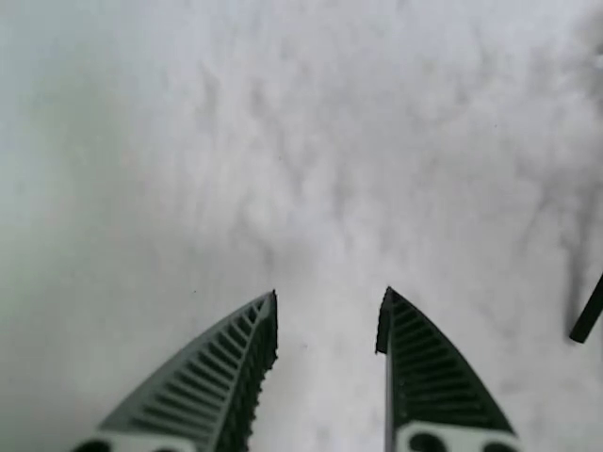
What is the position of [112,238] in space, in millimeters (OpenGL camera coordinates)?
(-68, -7, -162)

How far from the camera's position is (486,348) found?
150 mm

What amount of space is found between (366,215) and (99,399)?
0.119 metres

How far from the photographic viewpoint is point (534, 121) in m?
0.150

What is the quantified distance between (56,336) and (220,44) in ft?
0.412

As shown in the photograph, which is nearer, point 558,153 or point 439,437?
point 439,437

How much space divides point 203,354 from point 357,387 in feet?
0.247

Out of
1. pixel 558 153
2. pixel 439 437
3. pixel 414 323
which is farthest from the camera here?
pixel 558 153

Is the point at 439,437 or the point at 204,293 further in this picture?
the point at 204,293

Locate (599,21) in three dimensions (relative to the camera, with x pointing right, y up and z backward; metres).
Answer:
(0.108, 0.070, -0.149)

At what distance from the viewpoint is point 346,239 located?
0.506 feet

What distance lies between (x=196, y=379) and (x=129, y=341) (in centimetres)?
8.0

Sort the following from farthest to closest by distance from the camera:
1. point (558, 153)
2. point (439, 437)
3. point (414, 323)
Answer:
point (558, 153) > point (414, 323) > point (439, 437)

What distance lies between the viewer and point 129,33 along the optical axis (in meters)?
0.164

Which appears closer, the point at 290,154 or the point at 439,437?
the point at 439,437

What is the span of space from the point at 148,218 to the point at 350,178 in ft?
0.251

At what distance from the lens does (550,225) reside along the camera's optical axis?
0.149m

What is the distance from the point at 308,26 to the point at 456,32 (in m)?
0.053

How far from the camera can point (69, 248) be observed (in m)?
0.163

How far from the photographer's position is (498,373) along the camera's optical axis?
0.489ft

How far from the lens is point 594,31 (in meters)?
0.149

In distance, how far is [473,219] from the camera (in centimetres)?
15.1

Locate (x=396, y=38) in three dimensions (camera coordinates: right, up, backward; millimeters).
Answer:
(37, 66, -155)
